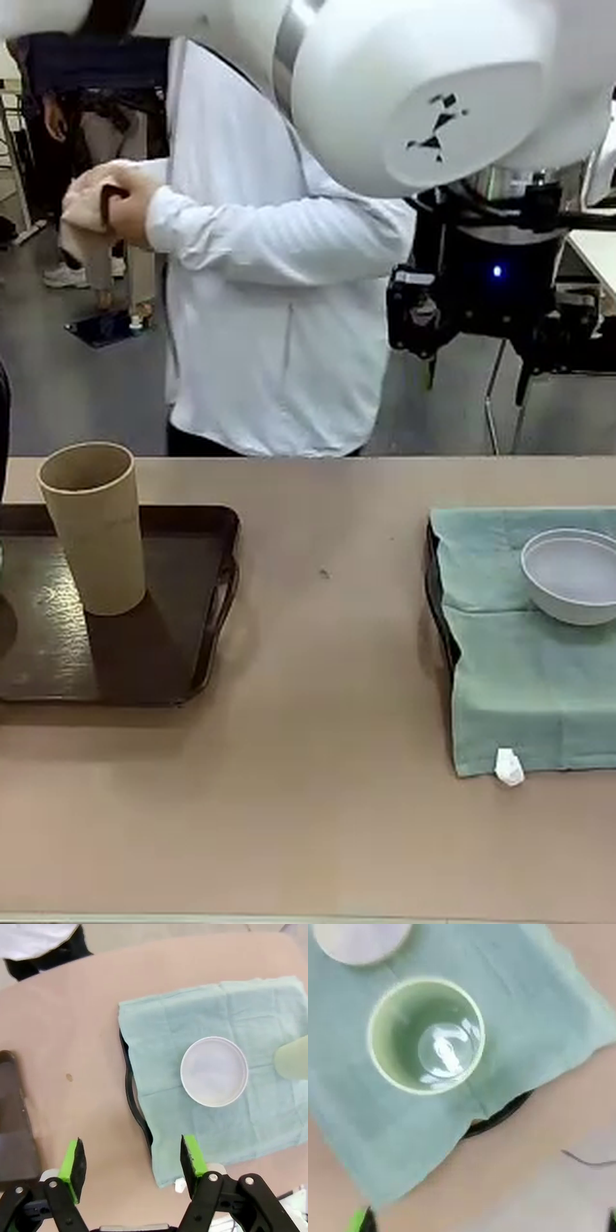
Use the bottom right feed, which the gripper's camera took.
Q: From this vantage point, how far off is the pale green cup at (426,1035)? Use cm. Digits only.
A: 46.6
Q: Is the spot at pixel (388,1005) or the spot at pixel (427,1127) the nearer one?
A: spot at pixel (388,1005)
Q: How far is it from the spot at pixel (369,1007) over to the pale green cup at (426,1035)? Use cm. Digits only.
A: 7.7
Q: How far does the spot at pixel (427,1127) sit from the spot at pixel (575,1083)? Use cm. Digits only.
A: 17.4
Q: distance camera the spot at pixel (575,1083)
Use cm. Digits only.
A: 46.0
